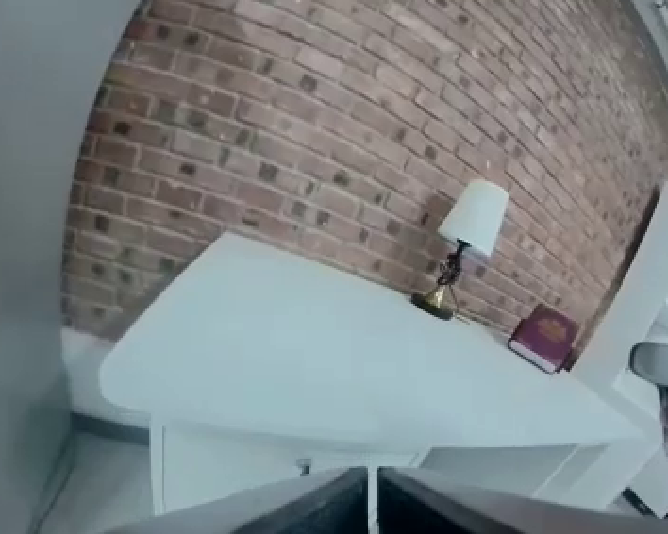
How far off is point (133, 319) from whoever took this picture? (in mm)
~687mm
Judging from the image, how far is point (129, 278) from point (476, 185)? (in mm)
~906mm
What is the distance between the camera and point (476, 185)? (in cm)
~67.5cm
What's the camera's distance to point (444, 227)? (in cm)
~70.6cm
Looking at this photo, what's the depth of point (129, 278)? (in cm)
~66.0cm
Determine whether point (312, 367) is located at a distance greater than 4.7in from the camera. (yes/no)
Yes
